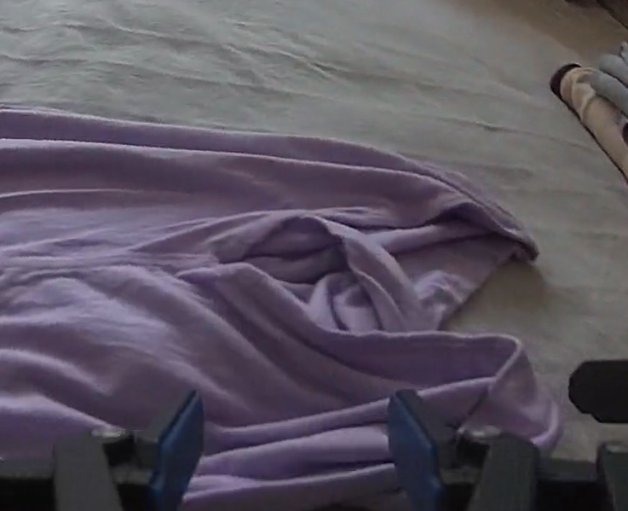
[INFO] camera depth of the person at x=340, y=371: not in frame
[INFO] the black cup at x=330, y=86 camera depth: not in view
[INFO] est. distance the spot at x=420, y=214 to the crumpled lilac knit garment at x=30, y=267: 195 millimetres
